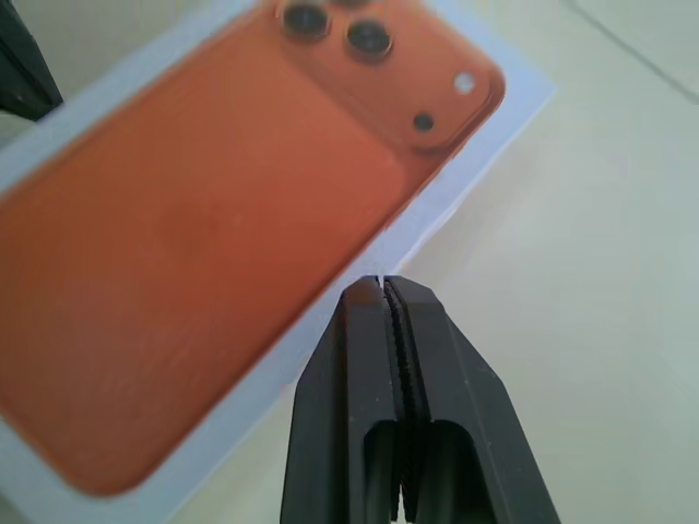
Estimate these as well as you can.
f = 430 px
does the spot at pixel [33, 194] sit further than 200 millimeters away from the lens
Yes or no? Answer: no
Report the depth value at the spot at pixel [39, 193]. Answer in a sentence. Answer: The depth of the spot at pixel [39, 193] is 103 millimeters.
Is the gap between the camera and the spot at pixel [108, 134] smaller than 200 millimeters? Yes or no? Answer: yes
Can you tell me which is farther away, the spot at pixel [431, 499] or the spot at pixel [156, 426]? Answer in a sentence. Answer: Between the spot at pixel [431, 499] and the spot at pixel [156, 426], the more distant from the lens is the spot at pixel [156, 426].
